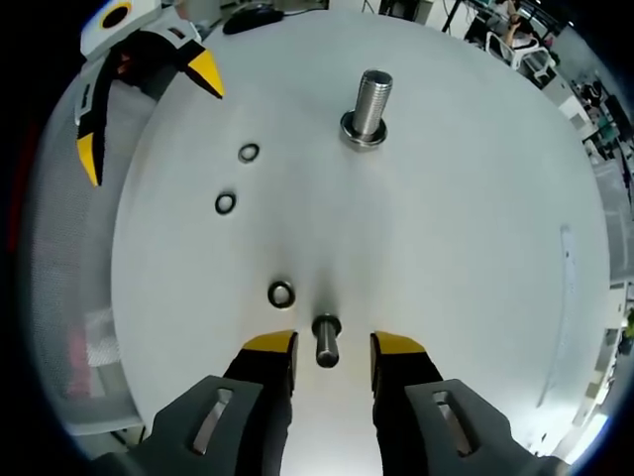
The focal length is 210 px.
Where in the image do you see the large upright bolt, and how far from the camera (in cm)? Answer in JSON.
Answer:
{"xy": [371, 102], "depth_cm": 10.9}

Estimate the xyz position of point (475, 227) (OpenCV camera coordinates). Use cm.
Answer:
(13.2, -1.3, 14.9)

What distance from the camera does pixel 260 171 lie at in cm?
15.4

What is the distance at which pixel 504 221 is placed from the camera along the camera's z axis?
151 millimetres

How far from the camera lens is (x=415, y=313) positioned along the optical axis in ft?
0.449

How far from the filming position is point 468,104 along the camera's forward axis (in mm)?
176

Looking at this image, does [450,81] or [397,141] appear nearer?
[397,141]

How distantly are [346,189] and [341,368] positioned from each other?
0.130 meters

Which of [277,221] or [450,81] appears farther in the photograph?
[450,81]

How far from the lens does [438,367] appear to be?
12.9cm

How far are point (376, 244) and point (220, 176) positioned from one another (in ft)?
0.443

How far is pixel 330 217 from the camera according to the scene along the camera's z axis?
0.148m

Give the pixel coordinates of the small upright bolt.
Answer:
(326, 342)

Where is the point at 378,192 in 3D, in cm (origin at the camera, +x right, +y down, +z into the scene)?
(4.2, -3.7, 15.2)

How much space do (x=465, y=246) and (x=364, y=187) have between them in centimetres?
9.7

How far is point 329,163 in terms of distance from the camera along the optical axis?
155 mm

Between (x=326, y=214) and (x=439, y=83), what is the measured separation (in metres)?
0.235

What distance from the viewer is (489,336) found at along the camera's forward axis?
0.133 meters

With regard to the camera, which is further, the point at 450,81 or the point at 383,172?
the point at 450,81
